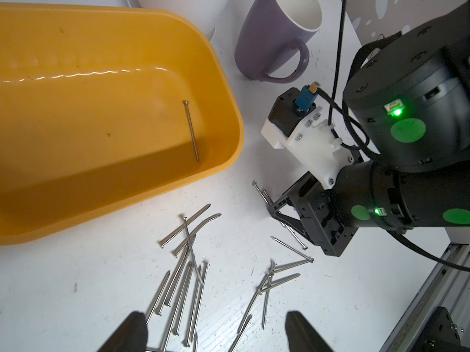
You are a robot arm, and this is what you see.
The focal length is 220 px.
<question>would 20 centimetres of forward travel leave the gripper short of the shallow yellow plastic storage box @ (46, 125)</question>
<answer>nope</answer>
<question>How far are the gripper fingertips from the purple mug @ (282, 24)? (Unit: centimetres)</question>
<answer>29.1 centimetres</answer>
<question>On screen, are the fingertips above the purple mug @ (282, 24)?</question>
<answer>nope</answer>
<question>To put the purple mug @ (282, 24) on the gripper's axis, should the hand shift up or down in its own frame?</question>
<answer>up</answer>
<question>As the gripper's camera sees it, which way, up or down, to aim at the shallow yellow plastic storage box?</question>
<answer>up</answer>
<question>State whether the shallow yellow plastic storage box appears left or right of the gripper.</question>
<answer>left</answer>
